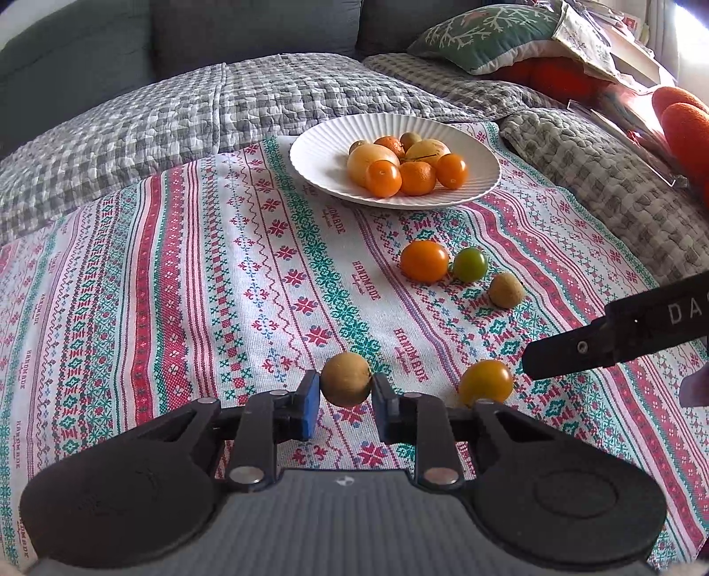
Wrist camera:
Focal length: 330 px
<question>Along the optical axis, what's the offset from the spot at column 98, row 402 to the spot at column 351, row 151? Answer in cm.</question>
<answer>15.0 centimeters.</answer>
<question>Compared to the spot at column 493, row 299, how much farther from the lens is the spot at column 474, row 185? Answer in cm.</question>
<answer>Roughly 5.5 centimeters farther from the camera.</answer>
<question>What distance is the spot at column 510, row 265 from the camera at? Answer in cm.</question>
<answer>About 24.9 centimeters.</answer>
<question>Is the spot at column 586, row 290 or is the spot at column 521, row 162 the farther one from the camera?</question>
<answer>The spot at column 521, row 162 is more distant.</answer>
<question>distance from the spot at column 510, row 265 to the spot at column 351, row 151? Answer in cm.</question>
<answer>It comes to 19.5 centimeters.</answer>
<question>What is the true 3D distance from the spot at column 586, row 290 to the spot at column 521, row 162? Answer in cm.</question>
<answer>My estimate is 22.8 centimeters.</answer>
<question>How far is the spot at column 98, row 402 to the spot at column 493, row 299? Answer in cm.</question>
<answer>~28.6 centimeters</answer>
